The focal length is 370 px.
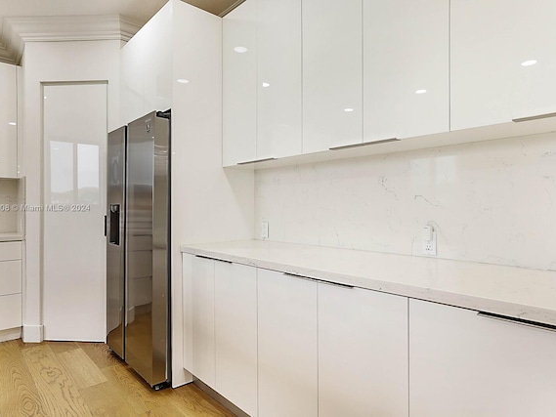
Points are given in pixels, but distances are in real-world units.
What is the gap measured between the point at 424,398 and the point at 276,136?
146cm

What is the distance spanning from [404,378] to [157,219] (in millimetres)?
1587

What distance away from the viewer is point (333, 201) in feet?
7.07

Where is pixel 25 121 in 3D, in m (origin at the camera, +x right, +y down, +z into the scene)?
(-2.08, -0.72, 3.03)

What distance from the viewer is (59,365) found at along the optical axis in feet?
8.46

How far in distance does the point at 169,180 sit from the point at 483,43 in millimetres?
1710

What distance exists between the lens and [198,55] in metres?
2.35

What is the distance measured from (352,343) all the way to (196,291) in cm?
114

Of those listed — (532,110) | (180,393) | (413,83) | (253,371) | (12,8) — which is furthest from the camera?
(12,8)

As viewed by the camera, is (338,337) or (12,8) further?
(12,8)

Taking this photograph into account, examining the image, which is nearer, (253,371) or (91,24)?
(253,371)

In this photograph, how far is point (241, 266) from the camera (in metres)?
1.81

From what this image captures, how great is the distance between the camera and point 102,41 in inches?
120

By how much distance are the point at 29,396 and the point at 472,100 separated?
276 cm

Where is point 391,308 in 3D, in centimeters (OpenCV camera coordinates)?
(37, 32, 119)

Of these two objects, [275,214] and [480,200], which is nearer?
[480,200]

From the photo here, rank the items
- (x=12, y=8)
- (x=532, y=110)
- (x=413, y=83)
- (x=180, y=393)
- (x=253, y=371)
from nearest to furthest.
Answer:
1. (x=532, y=110)
2. (x=413, y=83)
3. (x=253, y=371)
4. (x=180, y=393)
5. (x=12, y=8)

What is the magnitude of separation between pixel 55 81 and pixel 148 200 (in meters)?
1.68

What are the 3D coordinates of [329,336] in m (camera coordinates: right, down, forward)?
(0.20, 0.48, 1.39)

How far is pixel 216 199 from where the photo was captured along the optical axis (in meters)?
2.44

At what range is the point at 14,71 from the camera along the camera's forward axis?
321cm

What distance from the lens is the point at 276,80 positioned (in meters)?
2.08

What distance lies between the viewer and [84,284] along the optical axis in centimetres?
305
